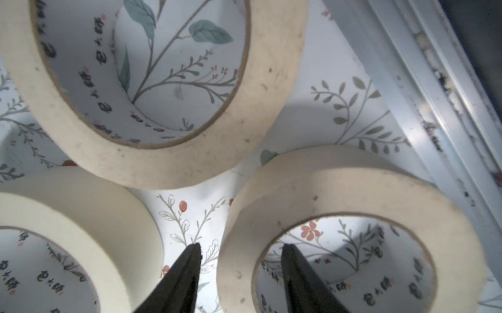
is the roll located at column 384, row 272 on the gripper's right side Yes
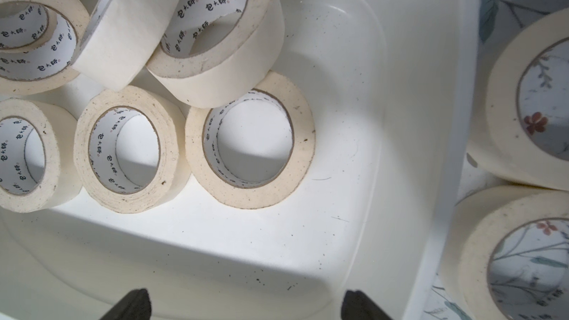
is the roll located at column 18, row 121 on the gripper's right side No
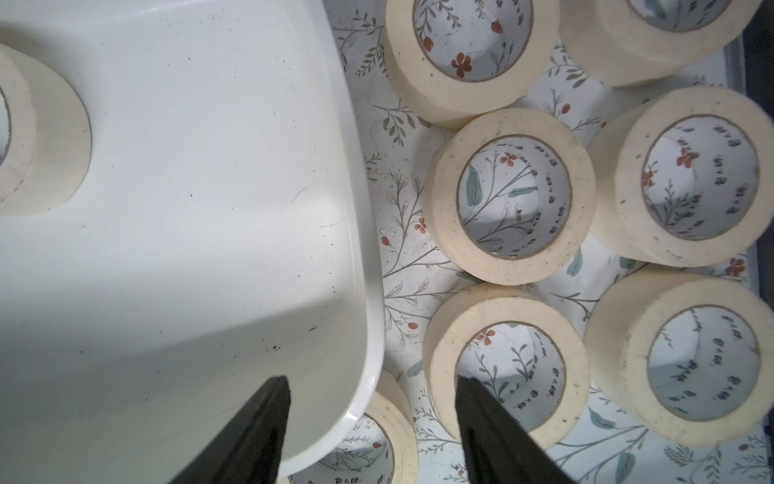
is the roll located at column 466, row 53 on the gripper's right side Yes
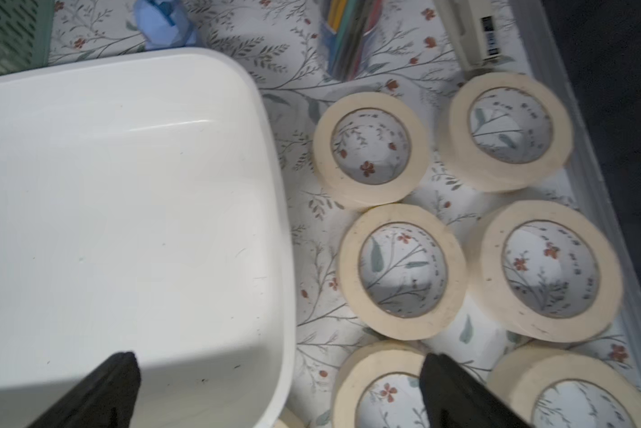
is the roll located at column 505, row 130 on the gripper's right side Yes
